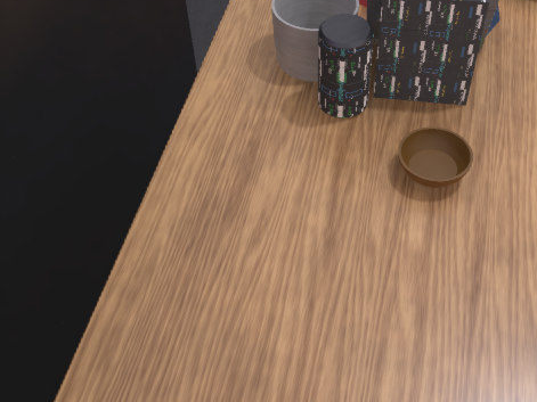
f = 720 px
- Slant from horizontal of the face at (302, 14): 87 deg
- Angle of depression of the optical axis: 51 deg
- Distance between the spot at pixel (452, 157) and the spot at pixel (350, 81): 0.16 m
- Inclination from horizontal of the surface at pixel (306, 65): 87 deg
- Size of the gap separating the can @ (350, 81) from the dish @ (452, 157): 0.08 m
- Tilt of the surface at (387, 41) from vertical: 0 deg
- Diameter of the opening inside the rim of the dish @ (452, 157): 0.08 m
